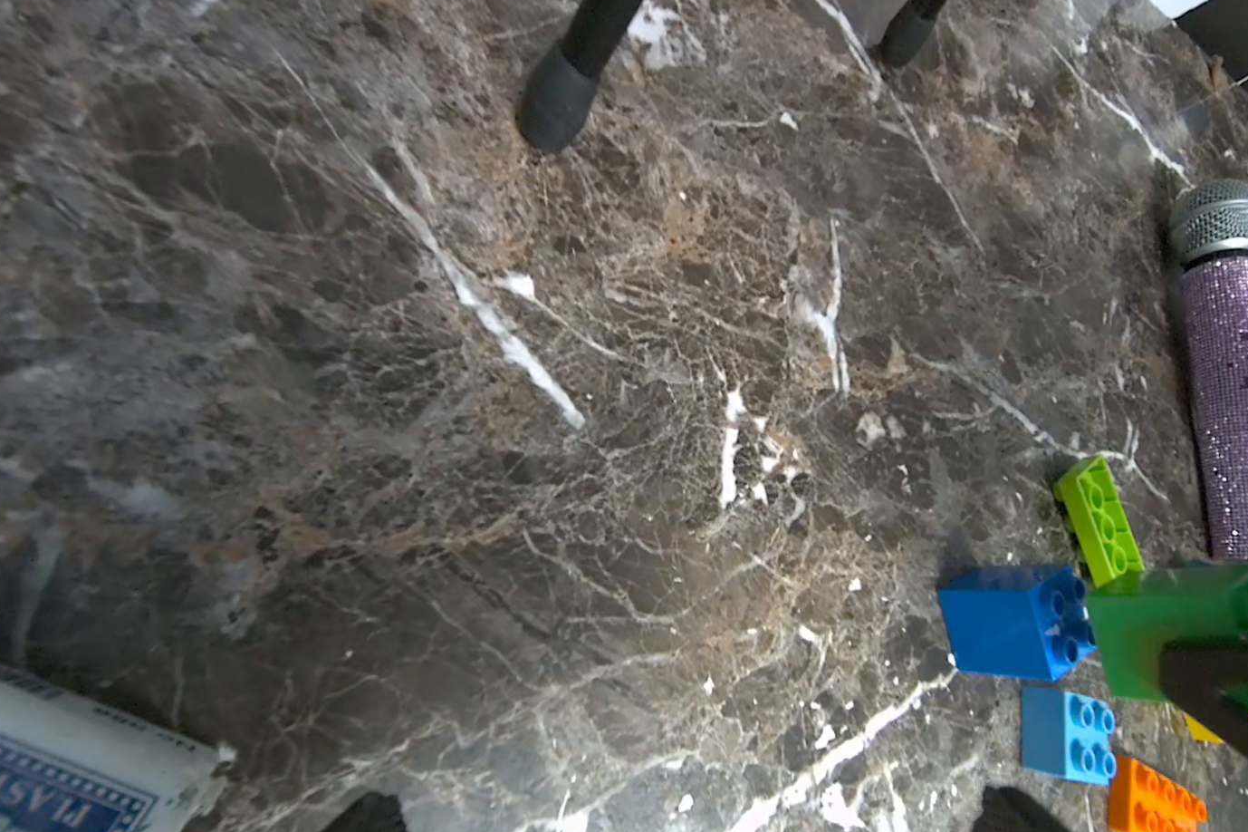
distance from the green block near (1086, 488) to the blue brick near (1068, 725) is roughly four inches
